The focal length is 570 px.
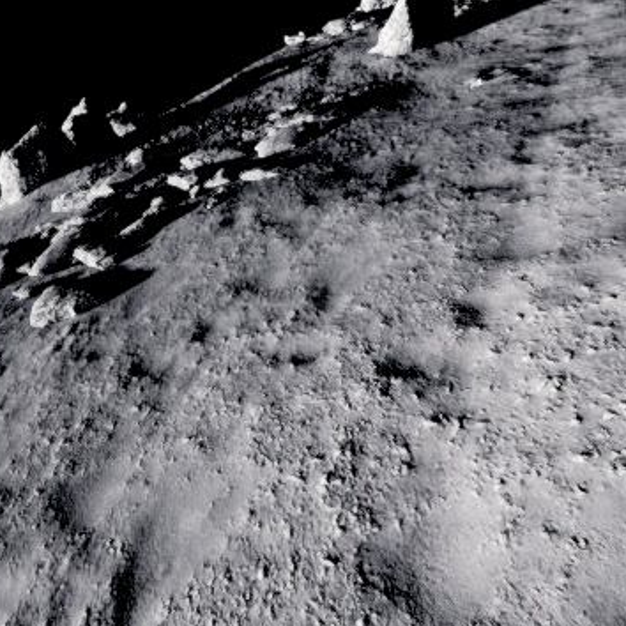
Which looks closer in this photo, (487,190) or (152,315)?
(487,190)

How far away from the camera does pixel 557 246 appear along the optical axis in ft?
21.3

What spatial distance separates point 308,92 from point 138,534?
16911 mm

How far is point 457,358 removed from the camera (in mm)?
5790

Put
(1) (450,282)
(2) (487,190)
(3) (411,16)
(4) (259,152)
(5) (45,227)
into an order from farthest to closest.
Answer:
(3) (411,16)
(5) (45,227)
(4) (259,152)
(2) (487,190)
(1) (450,282)

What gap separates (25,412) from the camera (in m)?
8.64

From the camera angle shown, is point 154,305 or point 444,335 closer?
point 444,335

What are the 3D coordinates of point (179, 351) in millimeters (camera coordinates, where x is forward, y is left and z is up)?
(8454, 1985, -509)

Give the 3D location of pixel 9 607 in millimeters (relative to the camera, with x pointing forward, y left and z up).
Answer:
(5726, 2880, -2720)

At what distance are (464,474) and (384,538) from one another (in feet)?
2.50

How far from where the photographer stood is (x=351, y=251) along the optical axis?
8849mm

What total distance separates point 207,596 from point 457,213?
5.98m

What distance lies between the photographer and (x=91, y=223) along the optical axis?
14.6 meters

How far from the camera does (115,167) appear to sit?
19404mm

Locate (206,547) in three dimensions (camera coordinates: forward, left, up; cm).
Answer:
(524, 94, -197)

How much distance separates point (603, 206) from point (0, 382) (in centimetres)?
965

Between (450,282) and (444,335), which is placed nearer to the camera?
(444,335)

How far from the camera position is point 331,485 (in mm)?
5167

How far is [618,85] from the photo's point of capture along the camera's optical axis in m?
9.84

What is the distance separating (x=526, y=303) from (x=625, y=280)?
3.01ft

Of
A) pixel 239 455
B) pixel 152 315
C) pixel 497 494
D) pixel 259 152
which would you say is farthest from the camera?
pixel 259 152

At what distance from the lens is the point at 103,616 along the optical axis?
5.14m

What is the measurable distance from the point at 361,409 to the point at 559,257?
277 centimetres
